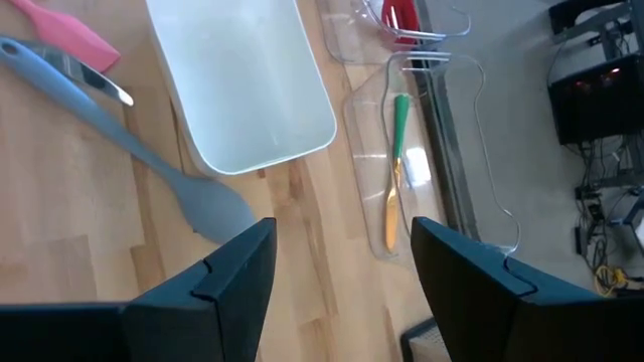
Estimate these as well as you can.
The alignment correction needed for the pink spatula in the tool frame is 246 millimetres to the left and 78 millimetres up.
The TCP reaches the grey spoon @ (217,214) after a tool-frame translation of 118 millimetres to the left, 100 millimetres down and 211 millimetres forward.
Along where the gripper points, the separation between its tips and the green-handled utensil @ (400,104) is 392 millimetres.
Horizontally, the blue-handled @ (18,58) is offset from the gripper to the left.
